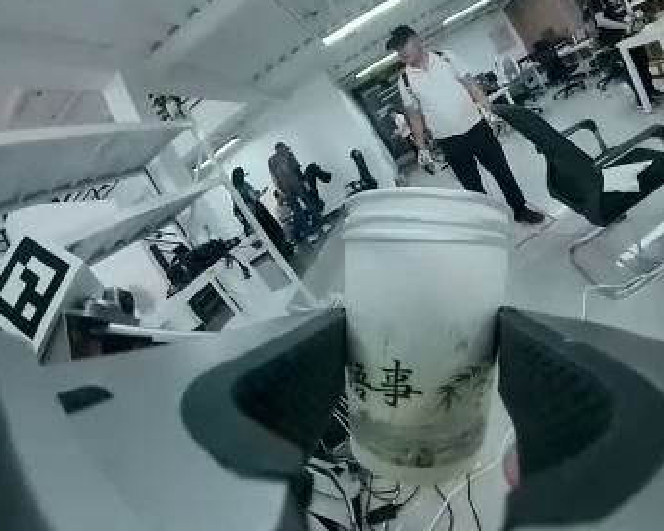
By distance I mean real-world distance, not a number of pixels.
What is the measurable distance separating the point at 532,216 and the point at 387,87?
13.477 ft

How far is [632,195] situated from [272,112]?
5447 millimetres

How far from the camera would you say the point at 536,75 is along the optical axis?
358.8cm

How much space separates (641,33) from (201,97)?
4.419 m

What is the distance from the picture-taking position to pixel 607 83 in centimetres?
240.4

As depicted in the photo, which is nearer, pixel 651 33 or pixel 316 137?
pixel 651 33

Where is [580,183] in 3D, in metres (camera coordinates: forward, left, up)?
(0.884, -1.019, 0.280)

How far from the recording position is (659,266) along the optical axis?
76.2cm

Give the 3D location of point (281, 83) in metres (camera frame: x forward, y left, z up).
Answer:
(4.223, 0.975, 2.851)

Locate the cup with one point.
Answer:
(424, 303)

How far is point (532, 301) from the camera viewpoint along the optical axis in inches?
49.90

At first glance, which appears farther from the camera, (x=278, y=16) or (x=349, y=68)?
(x=349, y=68)

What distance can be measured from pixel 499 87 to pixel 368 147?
2495 mm

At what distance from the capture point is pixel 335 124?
4784mm

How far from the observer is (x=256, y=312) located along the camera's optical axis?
7.249 ft

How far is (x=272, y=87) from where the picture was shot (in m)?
4.193

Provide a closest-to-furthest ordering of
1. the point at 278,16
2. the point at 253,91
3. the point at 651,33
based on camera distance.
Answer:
the point at 651,33 < the point at 278,16 < the point at 253,91

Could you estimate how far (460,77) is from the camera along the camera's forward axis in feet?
4.948
